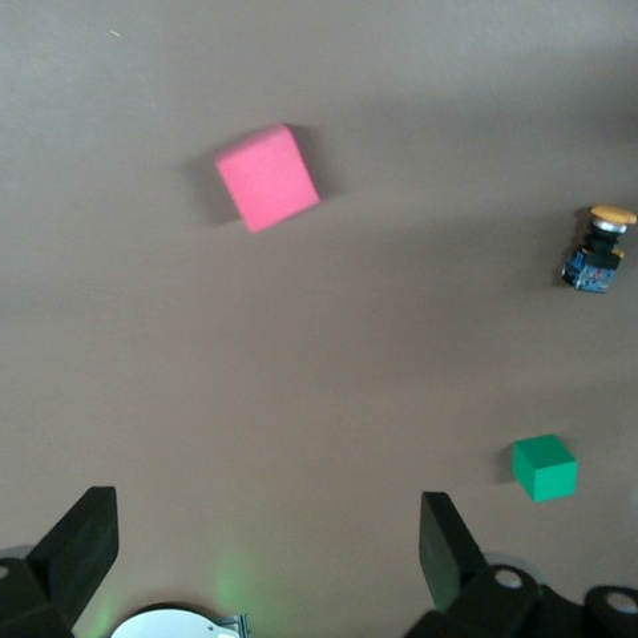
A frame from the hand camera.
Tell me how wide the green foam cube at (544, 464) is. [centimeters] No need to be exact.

~7 centimeters

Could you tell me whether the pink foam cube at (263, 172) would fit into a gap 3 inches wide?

yep

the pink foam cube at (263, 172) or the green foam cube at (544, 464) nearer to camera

the pink foam cube

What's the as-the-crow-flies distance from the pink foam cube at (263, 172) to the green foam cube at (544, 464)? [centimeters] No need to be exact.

~44 centimeters

